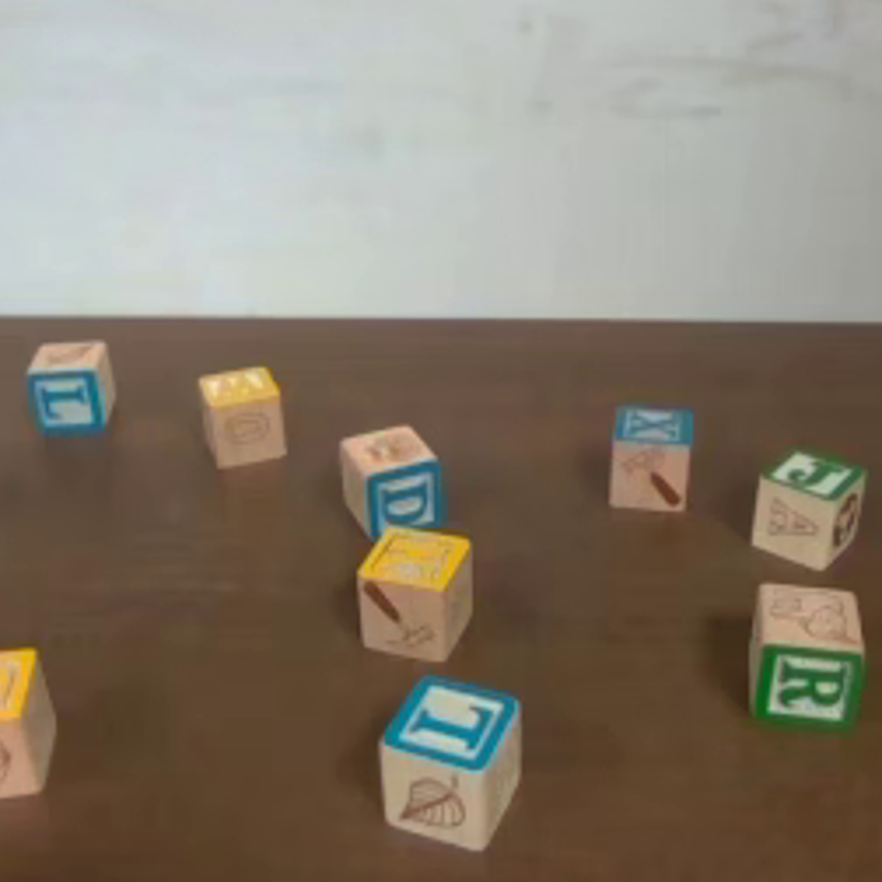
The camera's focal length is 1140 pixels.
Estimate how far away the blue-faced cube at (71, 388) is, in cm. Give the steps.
Actual span ≈ 4.0 cm
Edge pixels: (71, 344), (71, 432)
Span in pixels = 432 − 344 = 88 px
Distance = focal length × actual span ÷ span in pixels = 1140 × 4.0 ÷ 88 = 51.8 cm
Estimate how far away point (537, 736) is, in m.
0.350
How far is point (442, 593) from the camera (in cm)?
37.1
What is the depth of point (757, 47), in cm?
57.4
